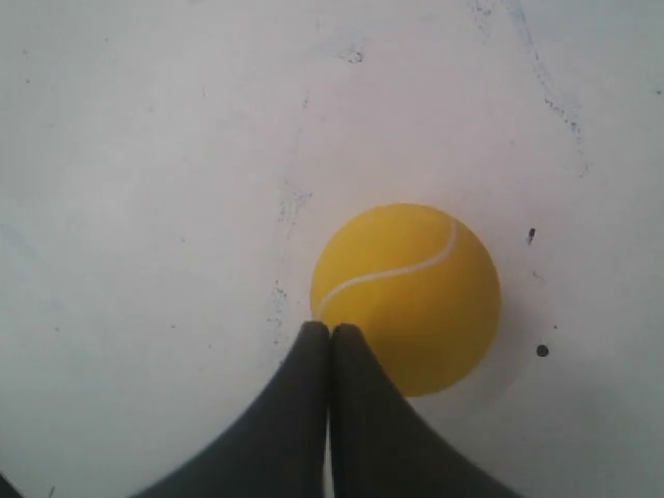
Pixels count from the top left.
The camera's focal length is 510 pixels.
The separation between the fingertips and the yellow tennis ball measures 36 mm.
